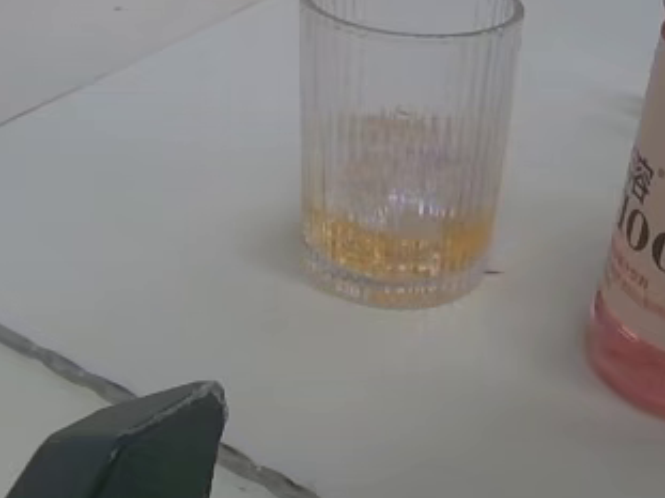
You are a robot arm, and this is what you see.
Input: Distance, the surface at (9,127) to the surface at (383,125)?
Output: Approx. 20.9 cm
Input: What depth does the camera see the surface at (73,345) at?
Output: Approx. 26.8 cm
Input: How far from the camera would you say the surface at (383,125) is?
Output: Approx. 25.2 cm
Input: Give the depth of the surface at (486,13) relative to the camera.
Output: Approx. 28.3 cm
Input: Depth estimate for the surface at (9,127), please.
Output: Approx. 39.1 cm
